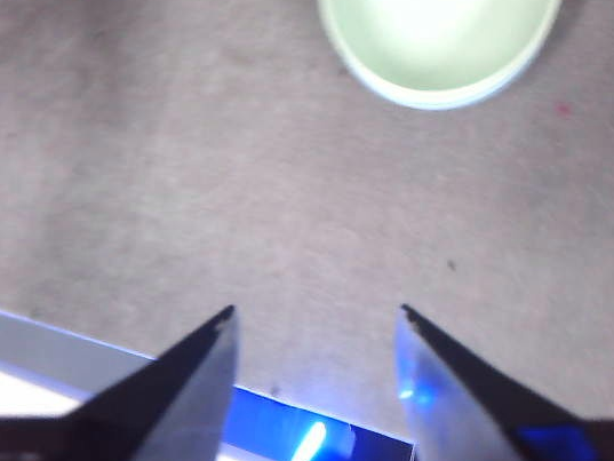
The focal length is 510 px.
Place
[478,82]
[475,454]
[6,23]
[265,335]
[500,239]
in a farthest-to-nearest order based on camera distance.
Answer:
[6,23], [265,335], [500,239], [478,82], [475,454]

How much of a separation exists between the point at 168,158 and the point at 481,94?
0.805 feet

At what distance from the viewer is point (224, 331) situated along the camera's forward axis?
3.99 inches

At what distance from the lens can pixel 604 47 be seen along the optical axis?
0.35 meters

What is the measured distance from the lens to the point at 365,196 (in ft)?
1.25

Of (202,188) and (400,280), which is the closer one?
(400,280)

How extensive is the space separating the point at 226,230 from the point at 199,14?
17.9 cm

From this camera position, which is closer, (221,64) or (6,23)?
(221,64)

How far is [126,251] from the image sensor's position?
426 millimetres

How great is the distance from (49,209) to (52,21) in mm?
165

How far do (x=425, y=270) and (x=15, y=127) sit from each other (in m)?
0.37

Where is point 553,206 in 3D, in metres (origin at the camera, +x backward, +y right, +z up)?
(-0.352, 0.170, 0.017)

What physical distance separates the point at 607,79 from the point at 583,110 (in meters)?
0.03

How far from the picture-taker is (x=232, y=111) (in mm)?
410

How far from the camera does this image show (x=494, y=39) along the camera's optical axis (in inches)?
14.17

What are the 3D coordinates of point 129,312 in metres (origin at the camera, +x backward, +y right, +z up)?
(-0.422, -0.143, -0.066)

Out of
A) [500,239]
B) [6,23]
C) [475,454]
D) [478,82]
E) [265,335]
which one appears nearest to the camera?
[475,454]

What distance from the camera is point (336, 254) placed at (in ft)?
1.26

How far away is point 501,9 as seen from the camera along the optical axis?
35.7 centimetres

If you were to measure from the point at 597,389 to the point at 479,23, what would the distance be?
0.866ft

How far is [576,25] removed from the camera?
353 mm

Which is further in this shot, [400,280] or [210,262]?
[210,262]

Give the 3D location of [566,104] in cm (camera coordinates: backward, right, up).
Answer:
(-35.3, 18.0, 8.7)
